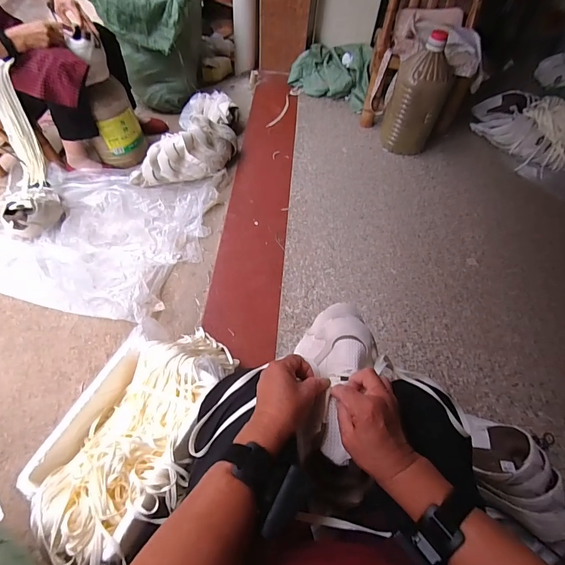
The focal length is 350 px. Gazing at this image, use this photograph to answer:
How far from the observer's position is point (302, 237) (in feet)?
3.877

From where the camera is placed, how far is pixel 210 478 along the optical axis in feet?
1.103

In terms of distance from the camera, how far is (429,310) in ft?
3.429

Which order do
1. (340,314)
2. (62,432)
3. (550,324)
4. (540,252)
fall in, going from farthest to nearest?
(540,252)
(550,324)
(62,432)
(340,314)

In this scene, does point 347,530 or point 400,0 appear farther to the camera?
point 400,0

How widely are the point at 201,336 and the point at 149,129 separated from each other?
3.548ft

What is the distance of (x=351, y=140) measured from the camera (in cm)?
149.2

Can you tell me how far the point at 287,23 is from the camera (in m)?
1.611

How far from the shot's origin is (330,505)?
424 mm

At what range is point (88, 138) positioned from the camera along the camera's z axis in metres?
1.286

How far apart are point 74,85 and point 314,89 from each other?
102.9cm

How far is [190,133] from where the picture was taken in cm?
120.9

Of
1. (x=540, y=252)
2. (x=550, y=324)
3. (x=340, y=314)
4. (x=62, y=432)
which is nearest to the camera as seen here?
(x=340, y=314)

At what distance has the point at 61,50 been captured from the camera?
1.040 m

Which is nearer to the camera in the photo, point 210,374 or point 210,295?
point 210,374

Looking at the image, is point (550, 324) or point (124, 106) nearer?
point (550, 324)

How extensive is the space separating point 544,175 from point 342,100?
920 mm

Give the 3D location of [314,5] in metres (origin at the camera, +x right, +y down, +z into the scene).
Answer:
(0.139, -1.215, 1.556)

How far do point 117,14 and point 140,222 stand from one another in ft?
2.889

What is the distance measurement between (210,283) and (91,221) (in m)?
0.539

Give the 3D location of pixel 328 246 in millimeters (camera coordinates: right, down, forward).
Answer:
(151, -118, 1168)

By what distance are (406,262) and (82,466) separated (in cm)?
99.6

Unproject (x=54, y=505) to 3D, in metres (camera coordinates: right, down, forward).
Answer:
(-0.397, 0.388, 0.616)
